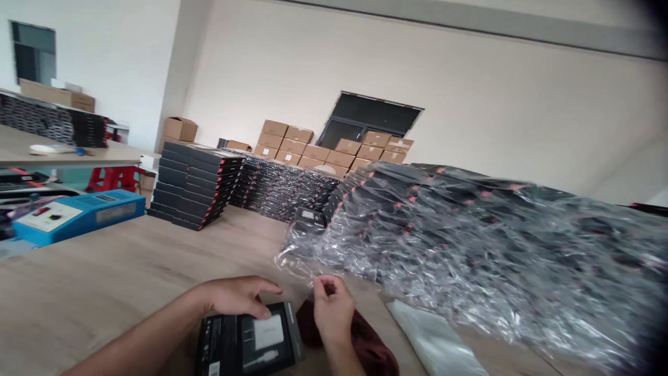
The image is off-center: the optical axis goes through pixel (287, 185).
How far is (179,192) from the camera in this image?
1.720ft

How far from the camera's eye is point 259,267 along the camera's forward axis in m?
0.467

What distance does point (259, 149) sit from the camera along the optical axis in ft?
8.296

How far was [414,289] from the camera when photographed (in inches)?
18.80

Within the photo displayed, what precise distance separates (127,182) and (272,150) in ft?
6.269

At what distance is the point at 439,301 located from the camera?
0.483m

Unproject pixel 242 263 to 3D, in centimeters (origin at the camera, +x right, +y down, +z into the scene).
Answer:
(-12.6, 29.1, 46.6)

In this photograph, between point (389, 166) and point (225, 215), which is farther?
point (225, 215)

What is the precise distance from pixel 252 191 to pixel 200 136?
9.220ft

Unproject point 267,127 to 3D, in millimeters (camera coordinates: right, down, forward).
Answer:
(-291, -1094, 2371)

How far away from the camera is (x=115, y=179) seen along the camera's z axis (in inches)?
67.49

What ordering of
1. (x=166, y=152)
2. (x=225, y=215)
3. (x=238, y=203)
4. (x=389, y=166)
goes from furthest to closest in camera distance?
(x=238, y=203) > (x=225, y=215) > (x=166, y=152) > (x=389, y=166)

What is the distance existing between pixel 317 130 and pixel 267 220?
2161 mm

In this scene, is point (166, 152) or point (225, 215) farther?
point (225, 215)

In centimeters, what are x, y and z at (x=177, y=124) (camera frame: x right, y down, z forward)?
(-170.2, -125.0, 257.2)

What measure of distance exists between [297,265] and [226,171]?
1.391 ft

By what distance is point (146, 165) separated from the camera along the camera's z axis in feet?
3.931

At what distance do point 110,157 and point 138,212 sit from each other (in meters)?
0.989

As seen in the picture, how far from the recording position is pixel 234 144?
2739mm

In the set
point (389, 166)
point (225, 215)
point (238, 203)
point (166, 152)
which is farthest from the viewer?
point (238, 203)

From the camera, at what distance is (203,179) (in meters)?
0.493

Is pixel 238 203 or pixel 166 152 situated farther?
pixel 238 203

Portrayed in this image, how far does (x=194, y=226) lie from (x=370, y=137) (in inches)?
91.68
